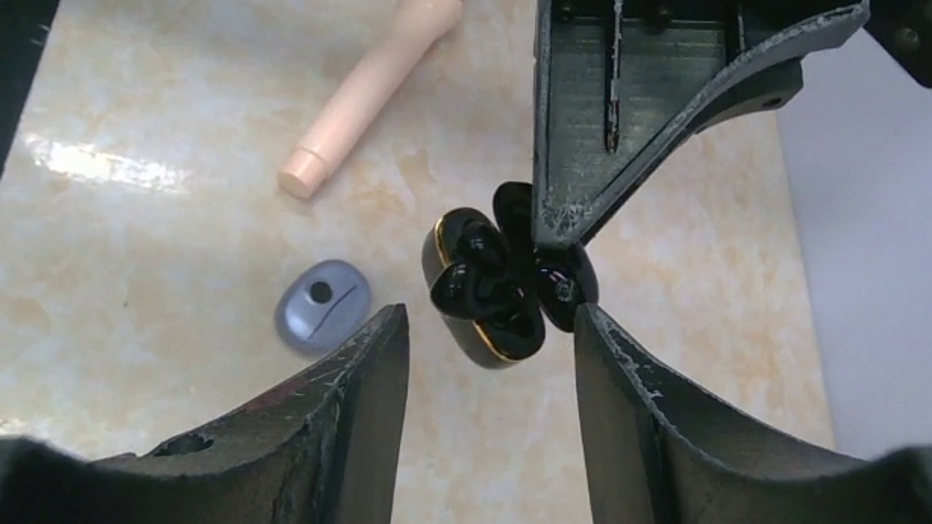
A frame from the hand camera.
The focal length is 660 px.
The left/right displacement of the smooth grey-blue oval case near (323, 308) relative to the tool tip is 10.8 centimeters to the left.
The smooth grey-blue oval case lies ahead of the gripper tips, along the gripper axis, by 14.2 centimeters.
